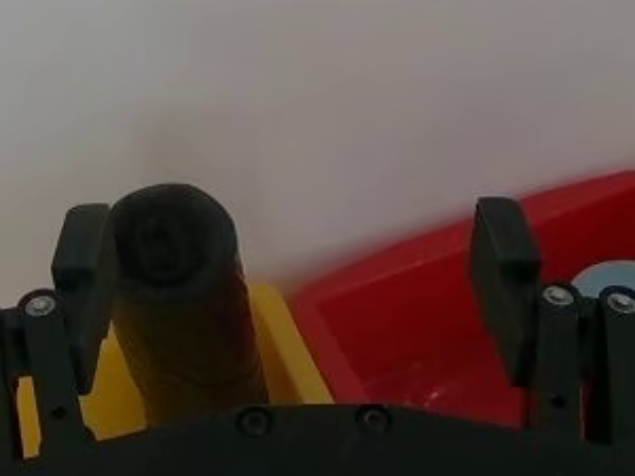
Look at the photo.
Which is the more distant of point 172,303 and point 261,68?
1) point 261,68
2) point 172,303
1
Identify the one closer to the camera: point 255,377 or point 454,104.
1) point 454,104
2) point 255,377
2
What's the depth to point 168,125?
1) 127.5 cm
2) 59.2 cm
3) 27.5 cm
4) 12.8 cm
3
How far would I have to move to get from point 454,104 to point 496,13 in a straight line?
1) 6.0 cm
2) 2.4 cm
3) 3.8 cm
3
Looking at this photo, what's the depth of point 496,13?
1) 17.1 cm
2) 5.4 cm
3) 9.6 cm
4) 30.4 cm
4
